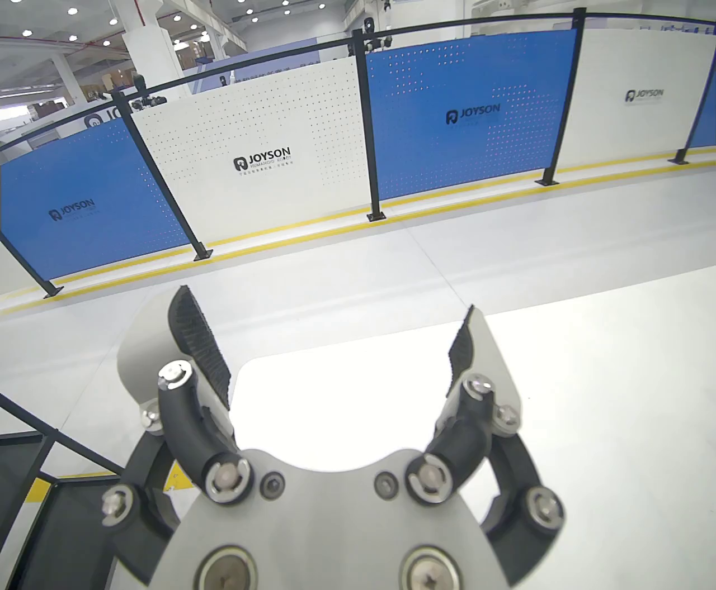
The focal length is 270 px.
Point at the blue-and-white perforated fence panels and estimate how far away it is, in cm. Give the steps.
Pixel: (419, 156)
Endpoints: (466, 38), (486, 179)
Apparent span = √((486 − 466)² + (179 − 38)²) = 142 px
True span ≈ 91.9 cm
Distance from the camera = focal length × true span / apparent span = 270 × 91.9 / 142 = 174.7 cm
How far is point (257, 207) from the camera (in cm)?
200.8
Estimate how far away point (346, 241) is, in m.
1.91
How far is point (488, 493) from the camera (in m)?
0.28
